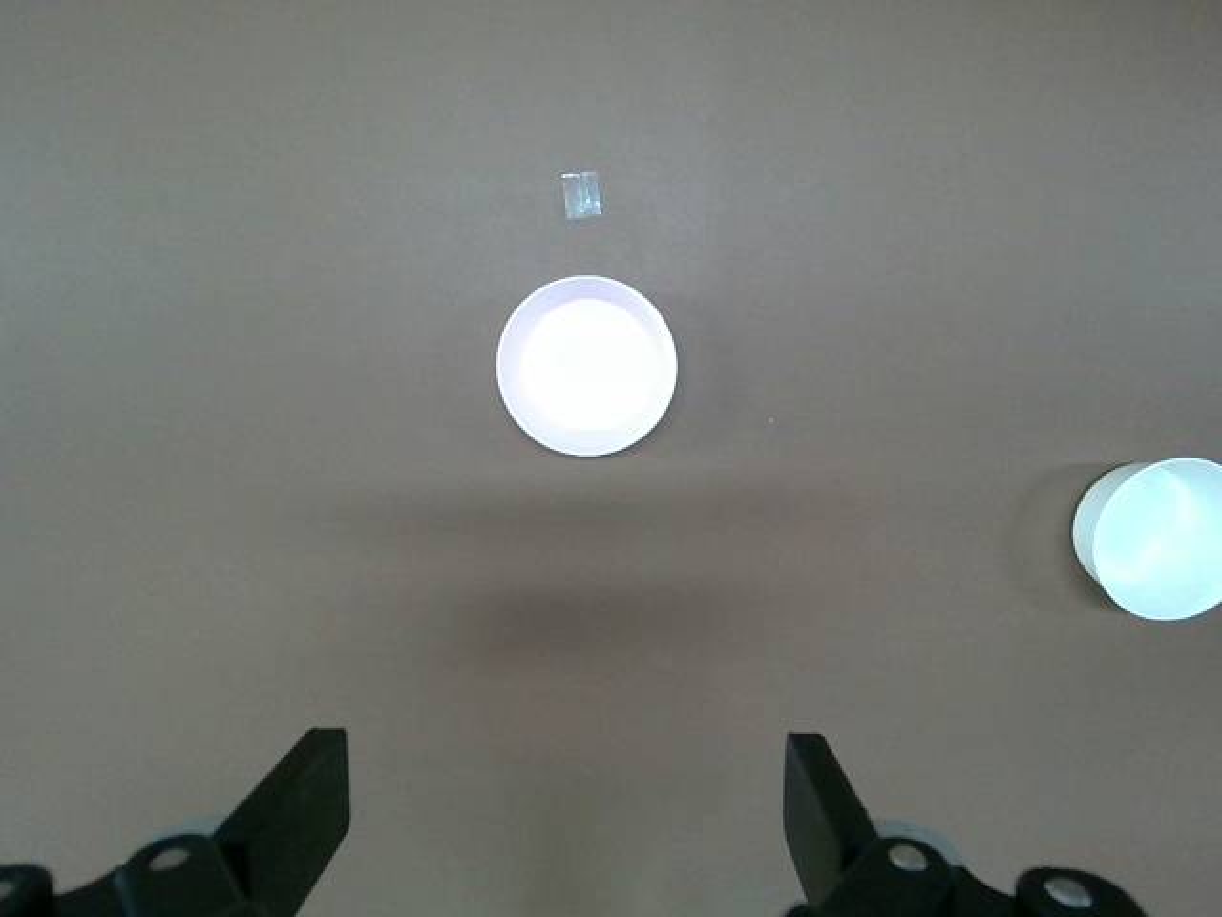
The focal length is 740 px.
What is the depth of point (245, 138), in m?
0.503
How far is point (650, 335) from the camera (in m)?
0.527
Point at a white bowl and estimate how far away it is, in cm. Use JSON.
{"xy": [587, 363], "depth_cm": 53.3}
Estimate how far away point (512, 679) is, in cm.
58.1
